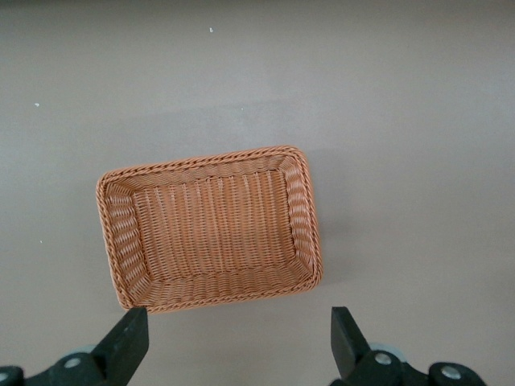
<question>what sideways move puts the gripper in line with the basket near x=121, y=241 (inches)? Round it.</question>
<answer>9 inches to the left.</answer>
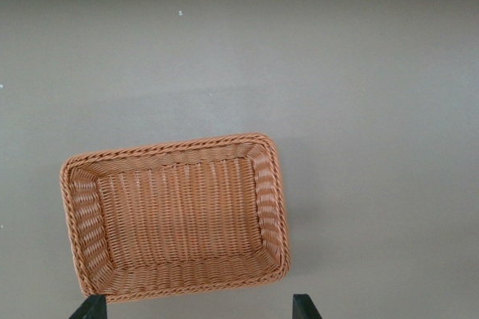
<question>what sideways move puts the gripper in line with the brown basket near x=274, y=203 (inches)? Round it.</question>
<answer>4 inches to the right.</answer>
